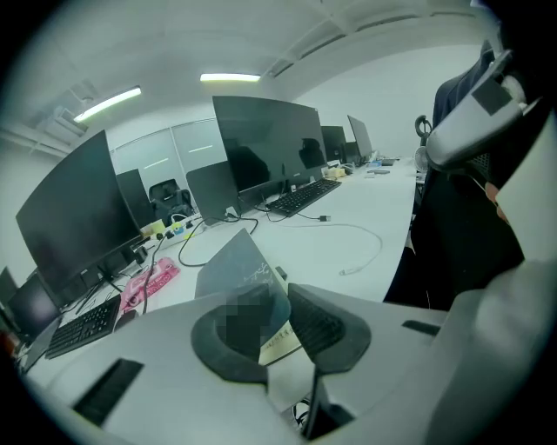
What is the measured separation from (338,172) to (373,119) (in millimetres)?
2362

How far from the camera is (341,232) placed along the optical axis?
0.921ft

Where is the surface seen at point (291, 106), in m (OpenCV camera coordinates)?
(0.066, -0.561, 0.537)

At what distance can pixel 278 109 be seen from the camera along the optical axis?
1.621 feet

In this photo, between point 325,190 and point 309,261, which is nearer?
point 309,261

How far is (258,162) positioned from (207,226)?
36.7 cm

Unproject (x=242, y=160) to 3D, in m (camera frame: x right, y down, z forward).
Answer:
(-0.126, -0.210, 0.439)

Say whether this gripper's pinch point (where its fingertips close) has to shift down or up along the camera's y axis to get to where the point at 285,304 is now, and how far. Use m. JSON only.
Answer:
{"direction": "down", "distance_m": 0.018}

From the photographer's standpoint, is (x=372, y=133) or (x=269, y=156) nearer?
(x=269, y=156)

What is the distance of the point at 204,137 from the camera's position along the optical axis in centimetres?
249.3

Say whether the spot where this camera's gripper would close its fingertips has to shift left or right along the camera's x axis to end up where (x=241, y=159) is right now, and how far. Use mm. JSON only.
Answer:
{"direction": "left", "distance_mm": 137}

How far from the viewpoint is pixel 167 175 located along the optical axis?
2.213 meters

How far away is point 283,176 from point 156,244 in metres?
0.744

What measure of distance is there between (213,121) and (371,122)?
3426 mm

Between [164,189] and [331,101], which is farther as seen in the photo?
[331,101]

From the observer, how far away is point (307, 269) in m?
0.209

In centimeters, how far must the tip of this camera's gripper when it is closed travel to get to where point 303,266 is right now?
11.8

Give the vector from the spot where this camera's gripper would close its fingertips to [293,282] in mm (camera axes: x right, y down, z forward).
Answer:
(17, 44, 82)

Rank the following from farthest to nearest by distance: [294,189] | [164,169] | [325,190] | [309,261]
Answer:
[164,169] → [294,189] → [325,190] → [309,261]

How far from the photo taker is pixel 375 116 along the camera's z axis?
1.801m

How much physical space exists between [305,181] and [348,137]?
263.7 centimetres

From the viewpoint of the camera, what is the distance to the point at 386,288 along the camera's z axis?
0.131m

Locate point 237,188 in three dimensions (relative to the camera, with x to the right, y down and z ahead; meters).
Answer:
(-0.144, -0.110, 0.450)

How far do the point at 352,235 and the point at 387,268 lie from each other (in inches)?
4.19

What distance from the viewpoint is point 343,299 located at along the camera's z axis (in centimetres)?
7.2

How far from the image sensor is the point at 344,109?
2195mm

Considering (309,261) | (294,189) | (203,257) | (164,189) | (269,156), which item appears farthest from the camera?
(164,189)
